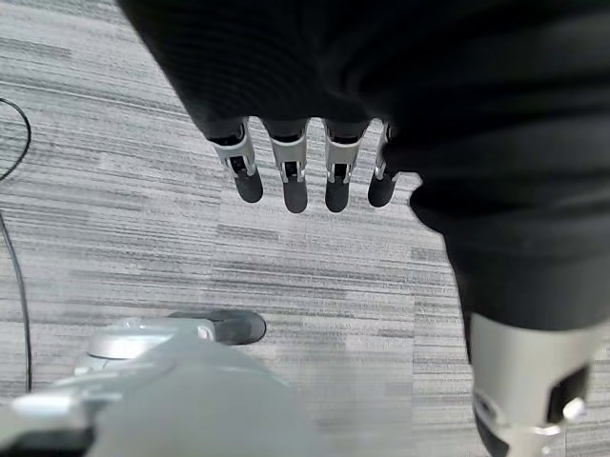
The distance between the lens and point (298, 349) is 56.3 centimeters.
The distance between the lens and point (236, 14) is 5.7 centimeters.
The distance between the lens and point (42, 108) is 51.4 centimeters.
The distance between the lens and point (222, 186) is 56.6 centimeters.
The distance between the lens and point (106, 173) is 52.7 centimeters.
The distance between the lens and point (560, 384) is 6.3 centimeters.
